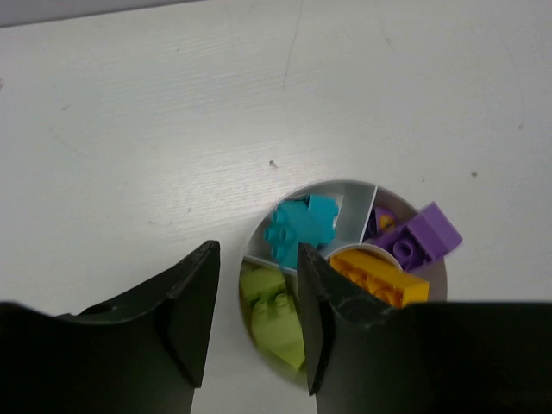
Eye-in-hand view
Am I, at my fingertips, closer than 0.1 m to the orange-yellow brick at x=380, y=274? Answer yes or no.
yes
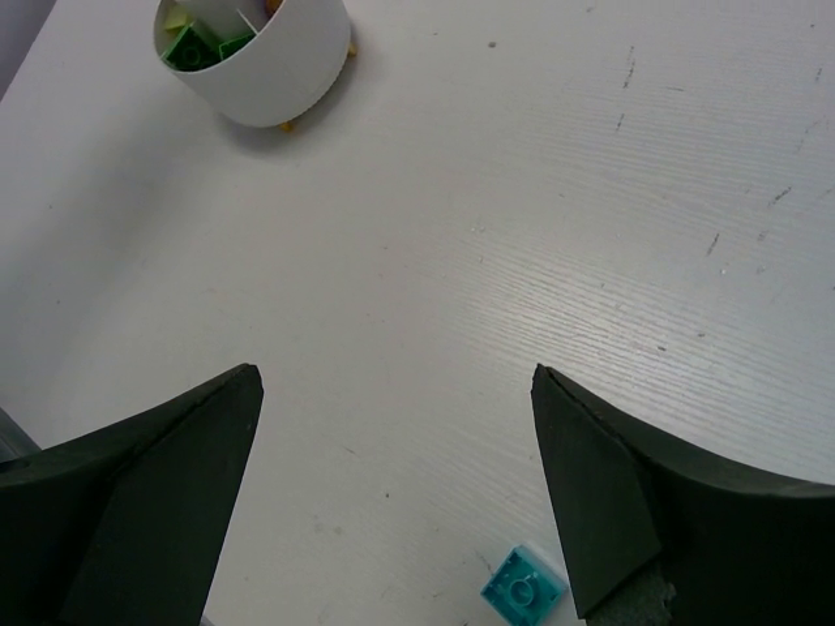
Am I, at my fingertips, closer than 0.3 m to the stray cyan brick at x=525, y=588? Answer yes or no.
yes
